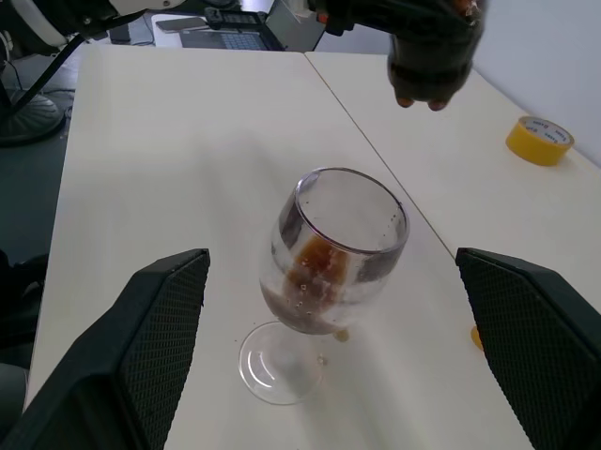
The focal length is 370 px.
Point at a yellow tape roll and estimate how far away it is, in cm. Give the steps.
Position in the image: (538, 140)
Edges: (514, 126), (564, 156)
Size in pixels = √((564 − 514)² + (156 − 126)²) = 58 px
True size ≈ 8.4 cm
Distance from the camera = focal length × true size / size in pixels = 370 × 8.4 / 58 = 53.6 cm
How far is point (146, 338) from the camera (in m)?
0.064
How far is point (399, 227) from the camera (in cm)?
19.0
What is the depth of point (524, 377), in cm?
7.4
